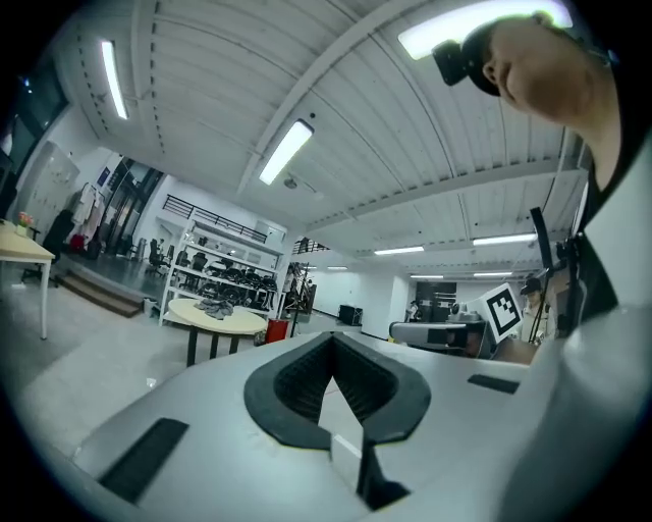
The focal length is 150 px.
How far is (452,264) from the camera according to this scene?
4292 mm

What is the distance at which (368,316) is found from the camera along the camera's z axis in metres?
5.48

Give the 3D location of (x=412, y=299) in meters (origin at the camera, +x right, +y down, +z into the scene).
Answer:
(3.611, 1.704, 6.032)

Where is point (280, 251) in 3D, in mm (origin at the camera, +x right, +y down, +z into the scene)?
(-971, -173, 3043)

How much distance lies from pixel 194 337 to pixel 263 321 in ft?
2.34

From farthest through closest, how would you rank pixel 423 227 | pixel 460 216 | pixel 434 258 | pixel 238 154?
1. pixel 434 258
2. pixel 423 227
3. pixel 460 216
4. pixel 238 154

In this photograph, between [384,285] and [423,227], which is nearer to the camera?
[423,227]

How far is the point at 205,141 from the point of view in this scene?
5.270 feet

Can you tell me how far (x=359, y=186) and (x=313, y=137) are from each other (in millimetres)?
999

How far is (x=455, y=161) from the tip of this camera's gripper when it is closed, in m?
2.26

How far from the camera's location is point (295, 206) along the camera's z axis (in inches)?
126.44

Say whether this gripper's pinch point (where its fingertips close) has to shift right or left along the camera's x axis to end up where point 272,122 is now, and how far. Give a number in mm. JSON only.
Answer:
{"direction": "left", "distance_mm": 578}

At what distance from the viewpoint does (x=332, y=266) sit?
673.7 cm

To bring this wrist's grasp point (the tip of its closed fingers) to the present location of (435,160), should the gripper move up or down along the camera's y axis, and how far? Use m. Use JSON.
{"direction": "up", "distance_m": 1.230}

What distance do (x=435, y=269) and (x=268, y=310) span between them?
544.9 centimetres

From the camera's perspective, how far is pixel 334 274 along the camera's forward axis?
23.963 feet

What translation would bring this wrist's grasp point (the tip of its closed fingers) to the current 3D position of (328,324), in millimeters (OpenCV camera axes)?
(1, 2272, 5124)

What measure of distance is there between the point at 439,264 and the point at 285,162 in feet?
17.80

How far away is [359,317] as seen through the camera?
5.57m

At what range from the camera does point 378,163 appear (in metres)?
1.73

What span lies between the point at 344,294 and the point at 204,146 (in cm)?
652.5

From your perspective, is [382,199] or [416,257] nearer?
[382,199]

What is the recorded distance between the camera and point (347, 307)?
569.8 cm

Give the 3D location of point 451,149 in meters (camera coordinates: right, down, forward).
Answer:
(1.356, -1.215, 1.189)

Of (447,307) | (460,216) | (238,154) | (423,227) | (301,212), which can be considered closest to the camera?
(238,154)

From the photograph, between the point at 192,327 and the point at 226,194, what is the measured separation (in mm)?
2795

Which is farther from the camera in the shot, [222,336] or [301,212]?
[301,212]
